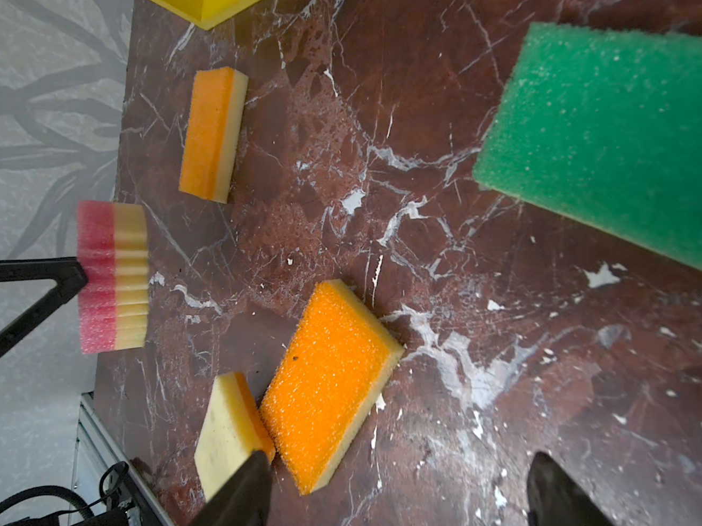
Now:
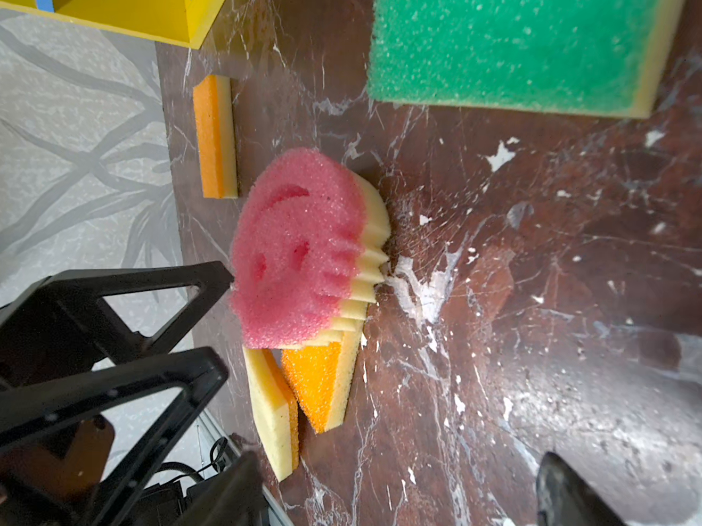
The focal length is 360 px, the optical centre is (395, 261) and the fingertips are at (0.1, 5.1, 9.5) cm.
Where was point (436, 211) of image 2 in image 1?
[511, 302]
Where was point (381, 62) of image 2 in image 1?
[498, 152]
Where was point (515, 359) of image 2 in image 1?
[581, 469]
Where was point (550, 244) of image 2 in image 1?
[643, 372]
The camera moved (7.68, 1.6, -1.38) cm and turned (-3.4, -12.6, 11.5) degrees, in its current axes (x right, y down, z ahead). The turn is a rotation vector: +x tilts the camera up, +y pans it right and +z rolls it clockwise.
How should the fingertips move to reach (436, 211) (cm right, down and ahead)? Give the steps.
In image 1: (511, 302)
Lens distortion: small
Corrected for the turn = (511, 302) rotated by (3.4, 12.6, -11.5) degrees = (610, 249)
Disparity in x = 610 - 436 = 174 px
Pixels from centre = 610 - 395 = 215 px
Depth = (focal length * move right - pixels from centre * move ahead) / disparity = (360 * 7.68 - 215 * (-1.38)) / 174 = (2764.8 - (-296.7)) / 174 = 3061.5 / 174 = 17.6 cm
Right of the camera = (x - centre x) * depth / focal length = (436 - 395) * 17.6 / 360 = 2.0 cm
Down from the camera = (y - centre y) * depth / focal length = (211 - 261) * 17.6 / 360 = -2.4 cm
Offset = (right, down, depth) - fingertips = (2.0, -2.4, 17.6) - (0.1, 5.1, 9.5) = (1.9, -7.5, 8.1) cm
Would closing now pinch that exact spot? no
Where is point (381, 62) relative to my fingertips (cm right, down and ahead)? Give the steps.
In image 1: (498, 152)
Lens distortion: small
Corrected for the turn = (498, 152) rotated by (3.4, 12.6, -11.5) degrees = (564, 88)
Disparity in x = 564 - 381 = 183 px
Pixels from centre = 564 - 395 = 169 px
Depth = (focal length * move right - pixels from centre * move ahead) / disparity = (360 * 7.68 - 169 * (-1.38)) / 183 = (2764.8 - (-233.22)) / 183 = 2998.02 / 183 = 16.4 cm
Right of the camera ≈ -0.7 cm
Down from the camera ≈ -8.5 cm
Offset = (right, down, depth) - fingertips = (-0.7, -8.5, 16.4) - (0.1, 5.1, 9.5) = (-0.8, -13.6, 6.9) cm
Would closing now pinch that exact spot? no
